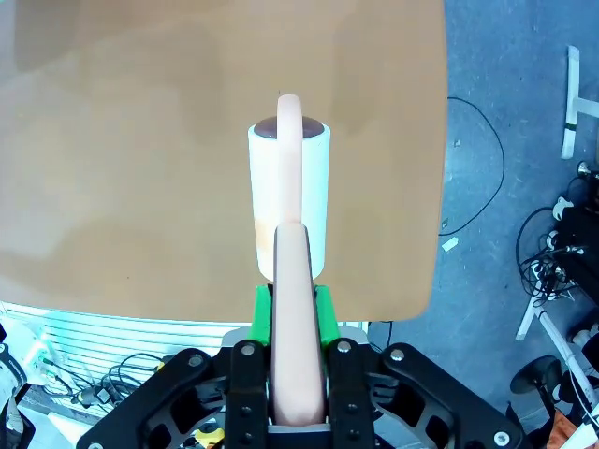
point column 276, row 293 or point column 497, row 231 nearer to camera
point column 276, row 293
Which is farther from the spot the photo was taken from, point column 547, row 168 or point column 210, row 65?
point column 547, row 168
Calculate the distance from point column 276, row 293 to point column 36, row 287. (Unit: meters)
0.654
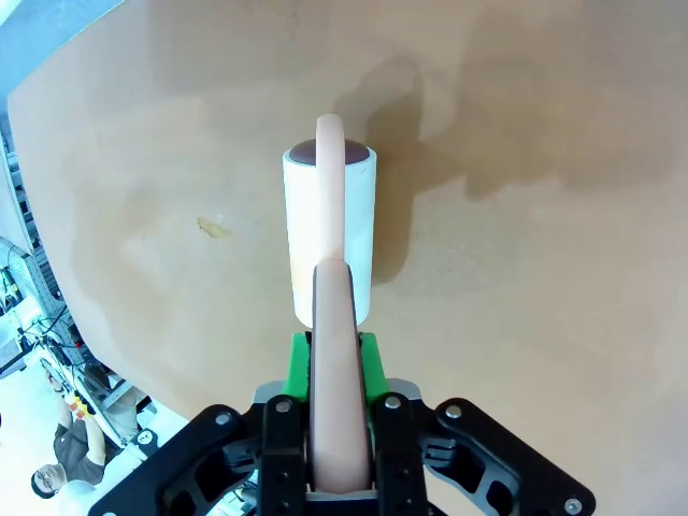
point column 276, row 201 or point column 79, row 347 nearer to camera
point column 276, row 201
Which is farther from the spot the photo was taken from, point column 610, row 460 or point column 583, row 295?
point column 610, row 460
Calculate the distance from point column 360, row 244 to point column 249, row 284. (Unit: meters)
0.158
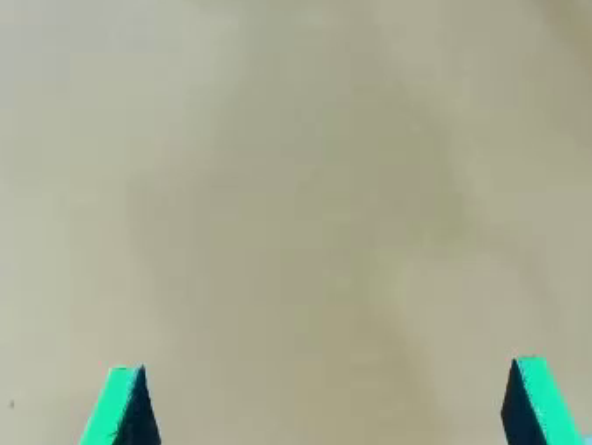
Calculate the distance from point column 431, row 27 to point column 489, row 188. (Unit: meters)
0.085
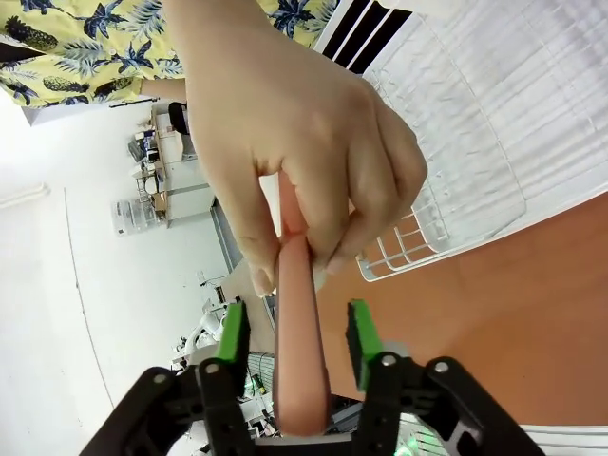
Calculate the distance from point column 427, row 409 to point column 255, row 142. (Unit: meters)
0.134
